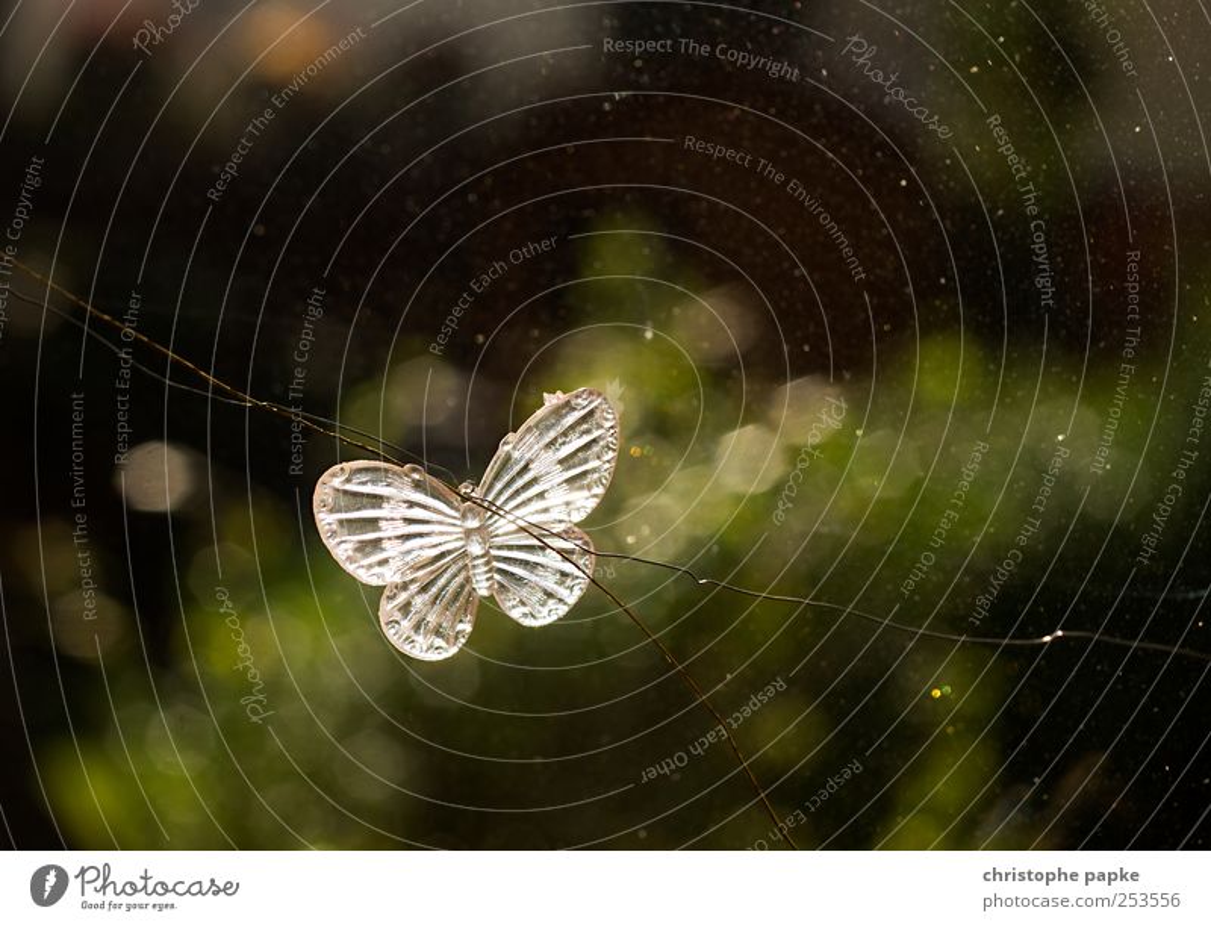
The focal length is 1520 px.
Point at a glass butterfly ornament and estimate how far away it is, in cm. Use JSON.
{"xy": [477, 529], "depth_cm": 20.3}
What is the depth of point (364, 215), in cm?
20.4
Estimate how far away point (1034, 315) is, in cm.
21.3
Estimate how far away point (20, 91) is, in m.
0.199
